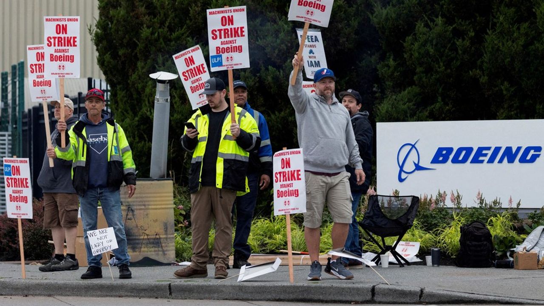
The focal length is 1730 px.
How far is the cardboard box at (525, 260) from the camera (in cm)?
1918.7
